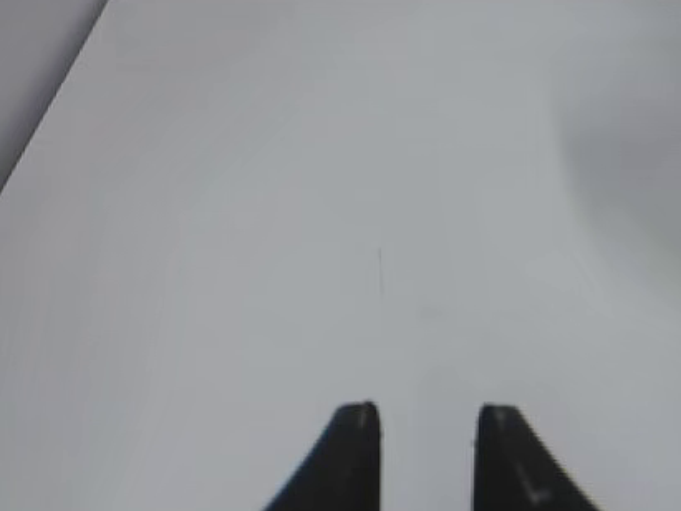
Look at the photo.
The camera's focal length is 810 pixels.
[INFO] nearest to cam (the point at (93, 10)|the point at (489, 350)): The point at (489, 350).
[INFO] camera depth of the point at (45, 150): 55.2 centimetres.
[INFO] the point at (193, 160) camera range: 53.7 centimetres.
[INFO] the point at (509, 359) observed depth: 41.5 centimetres.
